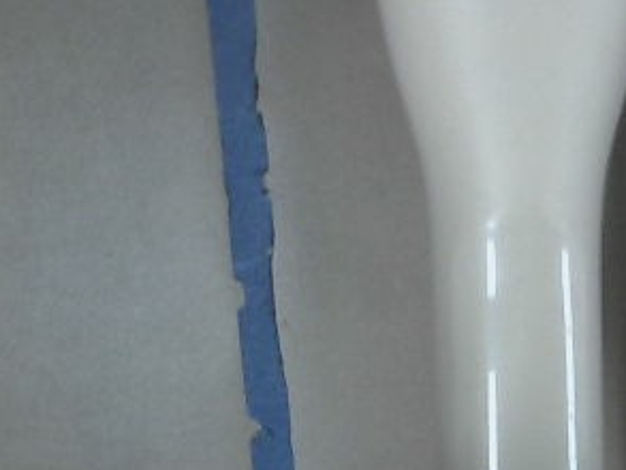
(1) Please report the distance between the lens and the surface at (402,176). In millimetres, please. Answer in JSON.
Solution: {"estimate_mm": 216}
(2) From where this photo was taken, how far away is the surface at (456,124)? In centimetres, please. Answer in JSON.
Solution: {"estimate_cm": 13.1}
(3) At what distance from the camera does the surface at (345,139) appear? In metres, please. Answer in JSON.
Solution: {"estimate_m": 0.216}
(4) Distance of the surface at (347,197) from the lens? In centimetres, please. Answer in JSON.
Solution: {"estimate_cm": 21.8}
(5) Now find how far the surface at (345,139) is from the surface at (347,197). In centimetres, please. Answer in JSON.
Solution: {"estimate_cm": 1.3}
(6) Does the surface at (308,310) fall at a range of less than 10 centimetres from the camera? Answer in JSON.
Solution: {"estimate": false}
